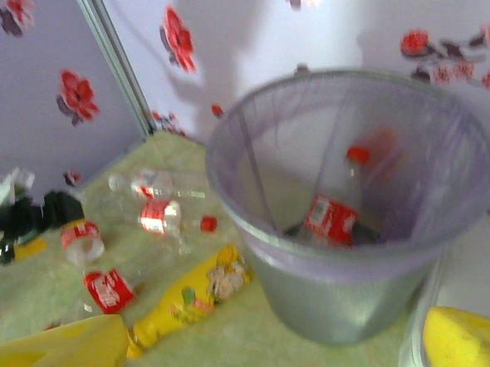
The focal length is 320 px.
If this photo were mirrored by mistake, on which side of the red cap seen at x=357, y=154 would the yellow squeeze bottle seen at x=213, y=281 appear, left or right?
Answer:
Right
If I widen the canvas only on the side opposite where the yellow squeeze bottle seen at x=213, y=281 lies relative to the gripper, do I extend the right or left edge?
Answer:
Right
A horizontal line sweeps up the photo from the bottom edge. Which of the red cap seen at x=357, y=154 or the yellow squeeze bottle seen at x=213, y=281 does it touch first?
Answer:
The yellow squeeze bottle
